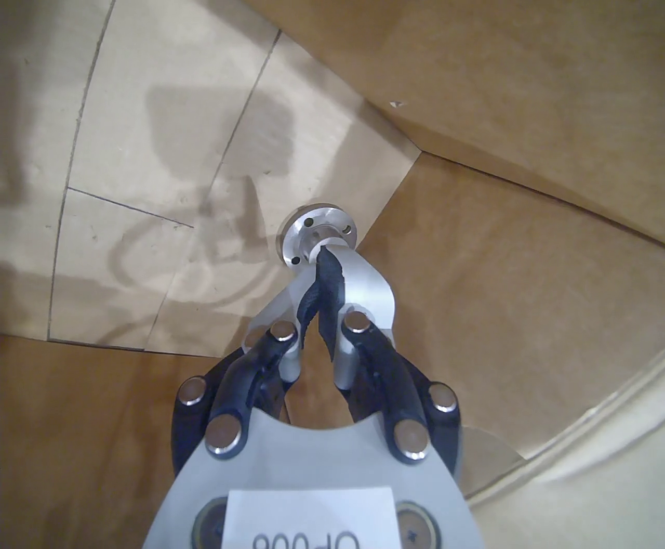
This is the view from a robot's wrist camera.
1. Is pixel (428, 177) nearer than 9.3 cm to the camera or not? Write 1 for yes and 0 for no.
0
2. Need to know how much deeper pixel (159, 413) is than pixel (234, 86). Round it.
approx. 4 cm
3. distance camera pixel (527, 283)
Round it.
approx. 11 cm
